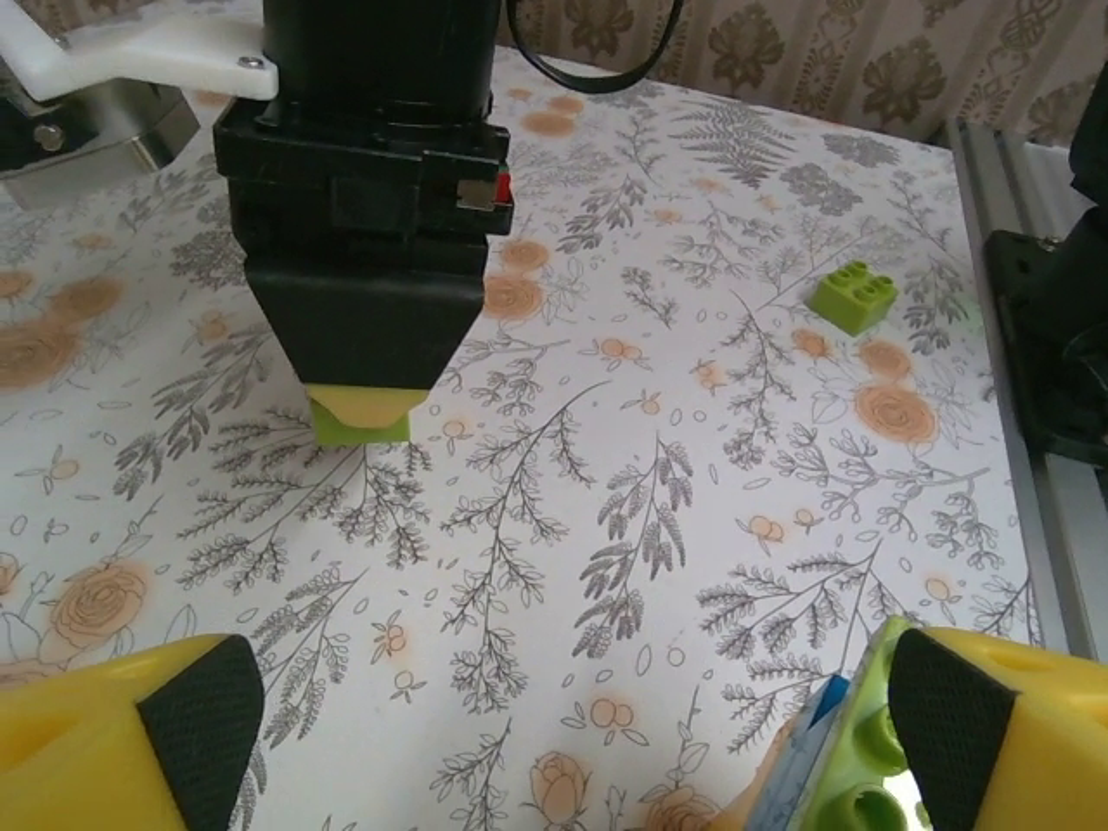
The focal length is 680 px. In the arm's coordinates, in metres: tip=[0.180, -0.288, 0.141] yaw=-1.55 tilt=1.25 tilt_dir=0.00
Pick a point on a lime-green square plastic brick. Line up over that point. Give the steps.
Lime-green square plastic brick: at (852, 298)
Going straight down, the gripper lands: below the image
Offset right in the image ≈ 0.160 m
Offset up in the image ≈ 0.254 m
Image right, in the arm's axes = (cos(yaw), sin(yaw)) = (cos(-1.55), sin(-1.55)) = (0.021, -1.000)
Image up, in the arm's axes = (-sin(yaw), cos(yaw)) = (1.000, 0.021)
Move = offset right × image right + offset up × image up = 0.160 × (0.021, -1.000) + 0.254 × (1.000, 0.021) = (0.257, -0.155) m
Target = tip + move = (0.180, -0.288) + (0.257, -0.155) = (0.437, -0.443) m
Distance to move = √(0.257² + (-0.155)²) = 0.300 m
Lined up to begin with (within 0.02 m)? 0.300 ≥ 0.02, so no
